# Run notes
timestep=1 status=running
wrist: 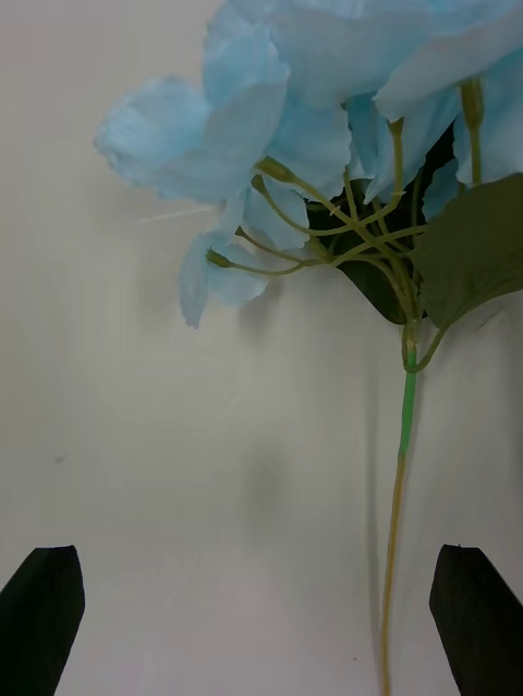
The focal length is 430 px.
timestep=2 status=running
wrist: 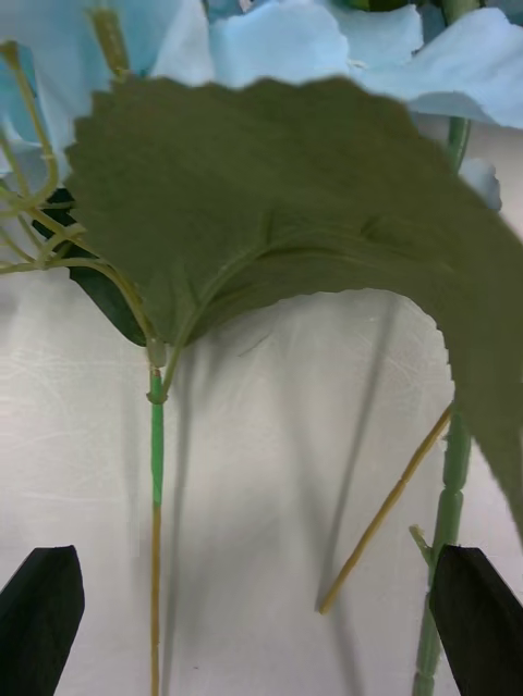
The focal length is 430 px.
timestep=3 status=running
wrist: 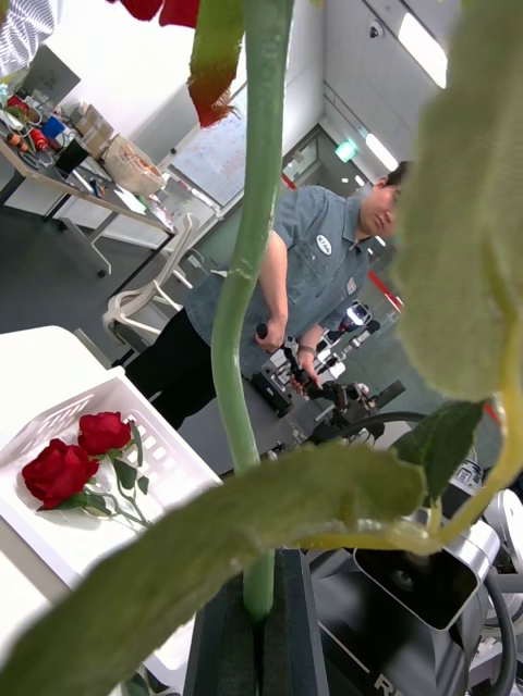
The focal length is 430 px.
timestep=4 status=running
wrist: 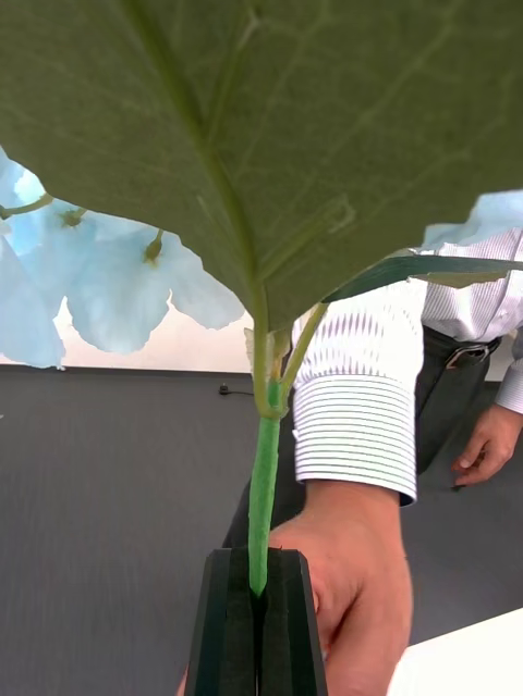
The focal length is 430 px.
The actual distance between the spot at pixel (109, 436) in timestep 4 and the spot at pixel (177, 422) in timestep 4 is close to 10.9 inches.
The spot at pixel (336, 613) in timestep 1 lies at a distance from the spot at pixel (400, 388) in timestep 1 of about 4.3 inches.
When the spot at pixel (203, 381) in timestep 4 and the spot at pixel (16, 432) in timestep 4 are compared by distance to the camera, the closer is the spot at pixel (16, 432) in timestep 4.
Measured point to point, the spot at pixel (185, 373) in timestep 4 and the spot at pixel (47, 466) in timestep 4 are 31.2 inches apart.
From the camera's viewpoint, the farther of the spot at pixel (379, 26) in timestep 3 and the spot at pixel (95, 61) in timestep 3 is the spot at pixel (379, 26) in timestep 3.
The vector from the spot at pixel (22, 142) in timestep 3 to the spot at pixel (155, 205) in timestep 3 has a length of 53.5 inches.
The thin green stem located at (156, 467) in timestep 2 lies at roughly 5.5 inches from the camera.
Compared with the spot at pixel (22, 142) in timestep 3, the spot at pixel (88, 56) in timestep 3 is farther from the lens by 25.3 inches.
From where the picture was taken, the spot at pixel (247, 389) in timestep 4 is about 82.3 inches away.
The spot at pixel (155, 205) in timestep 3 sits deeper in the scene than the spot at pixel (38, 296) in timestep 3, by 20.0 inches.
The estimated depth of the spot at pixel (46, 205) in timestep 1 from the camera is 7.0 inches.
